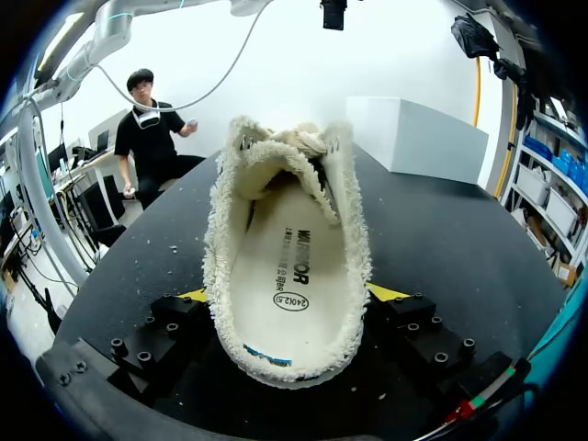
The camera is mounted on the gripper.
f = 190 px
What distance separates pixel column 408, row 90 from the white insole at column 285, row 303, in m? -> 1.816 meters
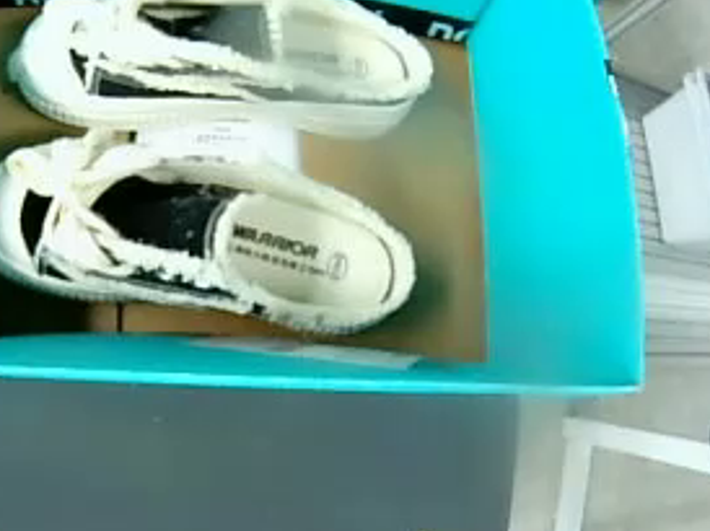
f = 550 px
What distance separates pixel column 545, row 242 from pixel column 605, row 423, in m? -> 0.798 meters
